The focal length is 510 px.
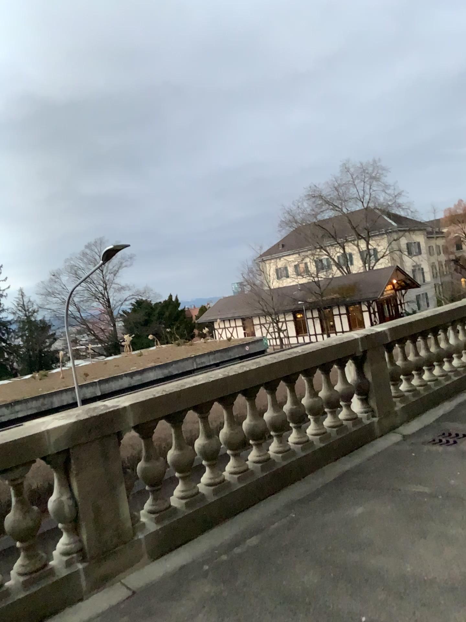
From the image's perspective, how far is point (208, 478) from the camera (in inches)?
157

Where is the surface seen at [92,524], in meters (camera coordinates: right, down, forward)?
(-0.88, 1.38, 3.23)

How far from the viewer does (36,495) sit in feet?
10.1

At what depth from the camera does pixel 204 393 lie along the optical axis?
394 cm

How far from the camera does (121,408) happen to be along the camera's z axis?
3441 millimetres

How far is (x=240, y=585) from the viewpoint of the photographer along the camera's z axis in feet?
9.51

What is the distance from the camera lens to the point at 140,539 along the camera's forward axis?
3.42m

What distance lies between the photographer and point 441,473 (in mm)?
3928

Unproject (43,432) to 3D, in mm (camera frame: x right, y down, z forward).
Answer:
(-1136, 773, 3102)

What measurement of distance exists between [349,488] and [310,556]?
1062mm

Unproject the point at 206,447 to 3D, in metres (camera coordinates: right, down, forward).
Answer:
(-0.20, 1.11, 4.02)

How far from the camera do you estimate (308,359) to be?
15.7 feet

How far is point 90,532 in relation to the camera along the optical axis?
321 cm

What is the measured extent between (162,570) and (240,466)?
1.12 metres

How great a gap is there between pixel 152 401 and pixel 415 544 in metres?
1.90

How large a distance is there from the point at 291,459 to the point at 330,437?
586mm
